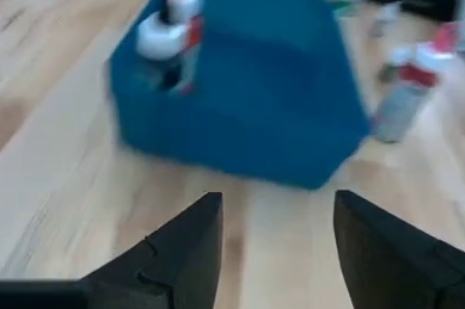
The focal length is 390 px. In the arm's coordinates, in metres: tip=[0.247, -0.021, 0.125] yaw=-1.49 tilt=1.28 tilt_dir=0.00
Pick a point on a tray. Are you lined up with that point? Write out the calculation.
Tray: at (244, 92)
Spot straight below the gripper: below the picture
Error right in the picture ≈ 0.015 m
Error up in the picture ≈ 0.265 m
Picture right, in the arm's axes = (cos(yaw), sin(yaw)) = (cos(-1.49), sin(-1.49)) = (0.081, -0.997)
Picture up, in the arm's axes = (-sin(yaw), cos(yaw)) = (0.997, 0.081)
Move = error right × picture right + error up × picture up = 0.015 × (0.081, -0.997) + 0.265 × (0.997, 0.081) = (0.265, 0.007) m
New position = tip + move = (0.247, -0.021) + (0.265, 0.007) = (0.512, -0.014) m
Length of the move = √(0.265² + 0.007²) = 0.265 m
Lined up (within 0.02 m)? 0.265 ≥ 0.02, so no
